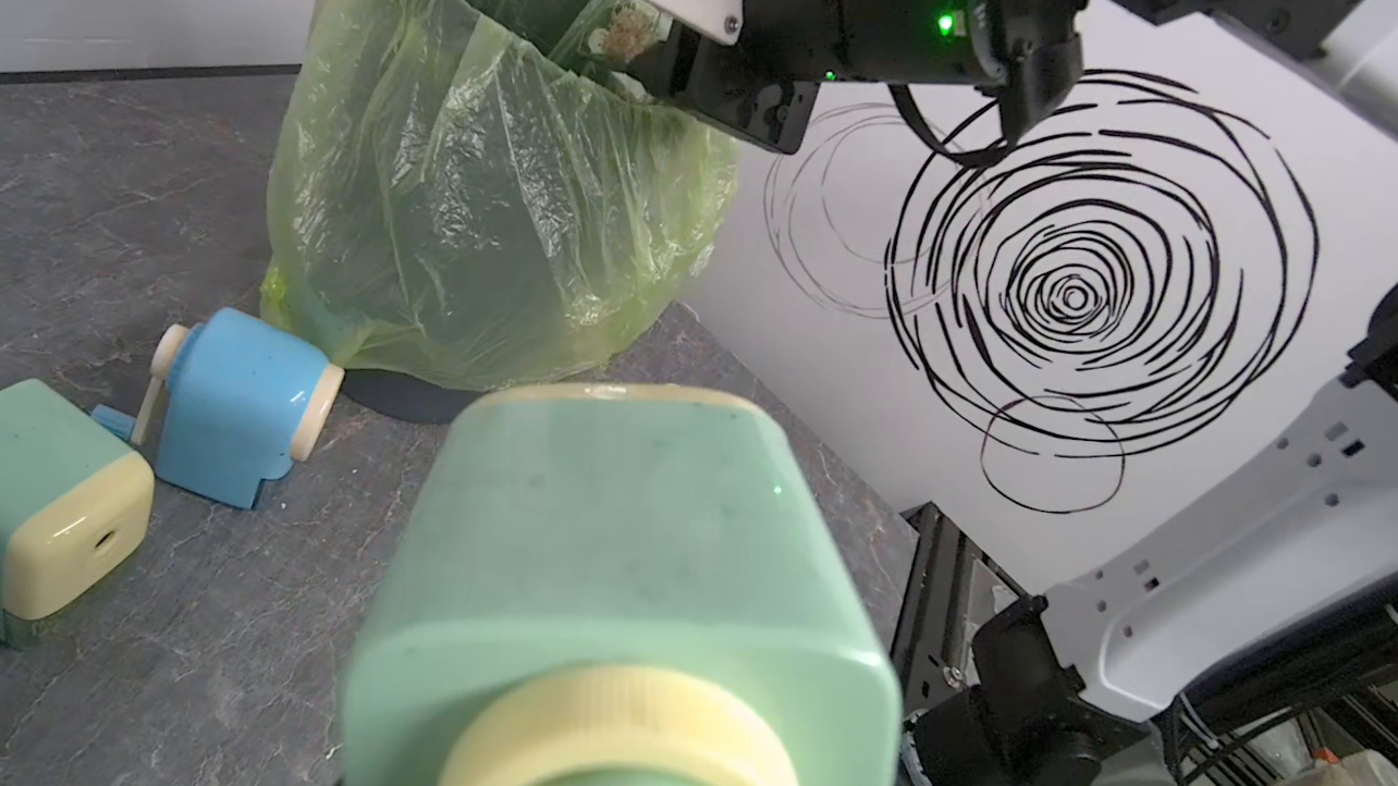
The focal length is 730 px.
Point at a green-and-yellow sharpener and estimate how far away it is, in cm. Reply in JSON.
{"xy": [618, 688], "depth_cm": 6.6}
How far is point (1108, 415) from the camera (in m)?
0.668
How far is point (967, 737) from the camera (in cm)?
47.6
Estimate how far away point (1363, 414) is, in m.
0.338
